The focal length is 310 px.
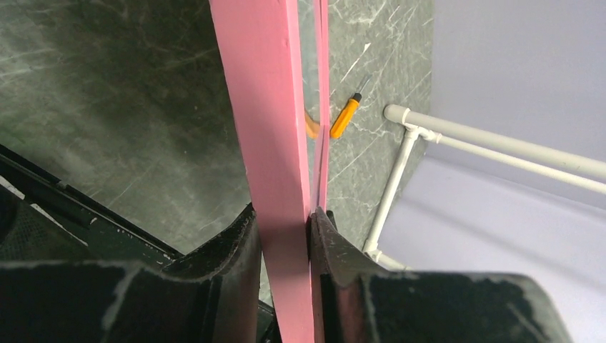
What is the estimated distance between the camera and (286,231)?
105mm

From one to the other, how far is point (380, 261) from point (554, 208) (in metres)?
0.547

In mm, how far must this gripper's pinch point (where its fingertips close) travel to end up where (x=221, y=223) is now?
250

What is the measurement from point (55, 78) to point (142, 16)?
0.076 m

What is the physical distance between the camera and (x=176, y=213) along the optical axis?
0.319 meters

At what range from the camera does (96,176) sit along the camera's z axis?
0.804 feet

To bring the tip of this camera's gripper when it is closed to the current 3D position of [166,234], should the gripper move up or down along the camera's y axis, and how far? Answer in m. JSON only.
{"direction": "down", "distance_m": 0.046}

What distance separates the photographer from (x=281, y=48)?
8.1cm

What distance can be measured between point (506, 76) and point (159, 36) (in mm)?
770

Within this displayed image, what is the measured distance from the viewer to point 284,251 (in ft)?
0.289

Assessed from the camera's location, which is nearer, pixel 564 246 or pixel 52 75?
pixel 52 75

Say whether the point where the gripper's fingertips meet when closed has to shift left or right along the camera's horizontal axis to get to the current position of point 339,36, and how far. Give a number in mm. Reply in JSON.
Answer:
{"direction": "right", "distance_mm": 60}

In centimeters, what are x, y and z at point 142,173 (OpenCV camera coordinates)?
(-14.3, 0.0, 27.5)

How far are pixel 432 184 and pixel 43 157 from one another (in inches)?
41.20

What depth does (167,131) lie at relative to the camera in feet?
0.919

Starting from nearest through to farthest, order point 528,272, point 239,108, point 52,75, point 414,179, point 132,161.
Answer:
point 239,108 < point 52,75 < point 132,161 < point 528,272 < point 414,179

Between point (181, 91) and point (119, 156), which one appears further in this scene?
point (181, 91)

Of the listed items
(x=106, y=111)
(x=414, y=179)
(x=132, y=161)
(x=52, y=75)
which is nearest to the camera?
(x=52, y=75)

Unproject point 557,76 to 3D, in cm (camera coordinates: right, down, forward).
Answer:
(54.7, -20.7, 65.4)

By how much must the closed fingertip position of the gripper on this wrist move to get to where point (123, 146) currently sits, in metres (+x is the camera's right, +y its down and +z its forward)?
(-0.142, -0.040, 0.104)

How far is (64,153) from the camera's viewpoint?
0.728 feet

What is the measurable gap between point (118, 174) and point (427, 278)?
0.281 metres

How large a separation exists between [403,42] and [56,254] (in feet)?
2.155

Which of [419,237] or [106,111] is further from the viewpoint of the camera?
[419,237]

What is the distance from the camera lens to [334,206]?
61.9 centimetres

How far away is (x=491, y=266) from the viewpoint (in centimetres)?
86.1

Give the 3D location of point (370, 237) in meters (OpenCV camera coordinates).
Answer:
(0.189, 0.177, 0.850)
